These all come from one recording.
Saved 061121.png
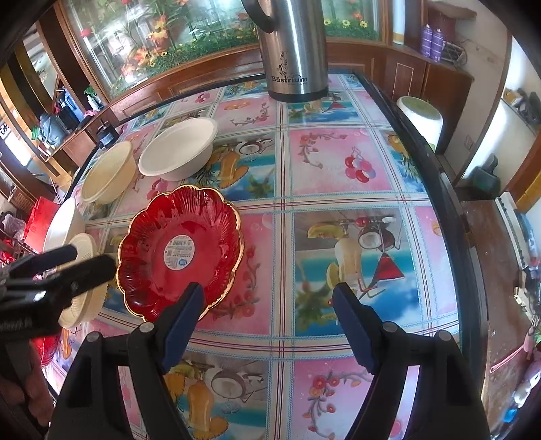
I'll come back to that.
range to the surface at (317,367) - 14.6 centimeters
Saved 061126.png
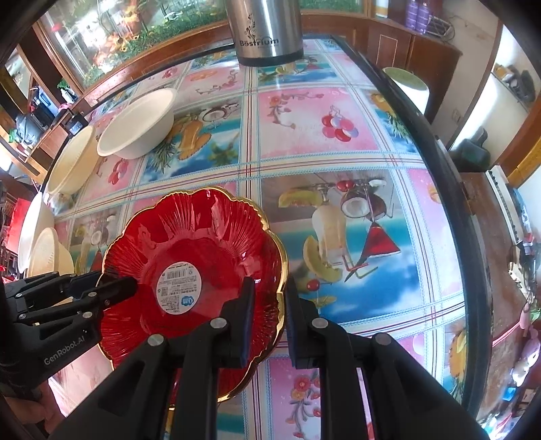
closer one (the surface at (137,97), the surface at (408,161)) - the surface at (408,161)
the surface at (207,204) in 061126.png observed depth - 15.5 centimeters
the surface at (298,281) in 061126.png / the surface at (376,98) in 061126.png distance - 25.4 centimeters
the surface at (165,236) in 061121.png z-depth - 23.5 centimeters
